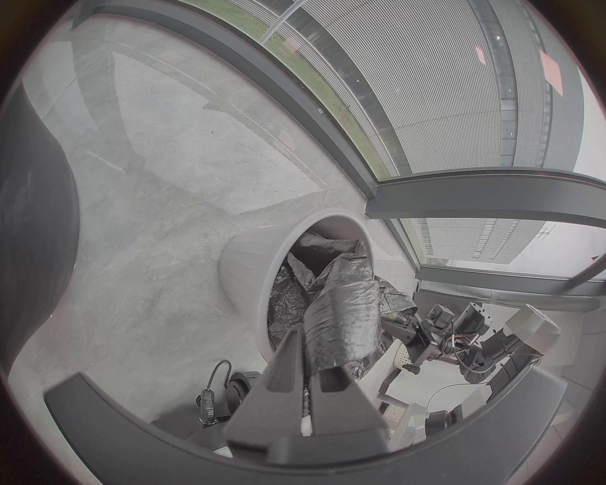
Is pixel [286, 124] at a shallower depth than pixel [408, 229]? Write 1 for yes and 0 for no. -> 1
Is pixel [358, 141] at a shallower depth than pixel [210, 367]? Write 1 for yes and 0 for no. -> 0
Is pixel [180, 293] at a shallower depth than pixel [353, 152]? Write 1 for yes and 0 for no. -> 1
Work out how far pixel [190, 321] is from the camera's viewpoint. (in cm) Tell me briefly. -> 27.6 centimeters or so.
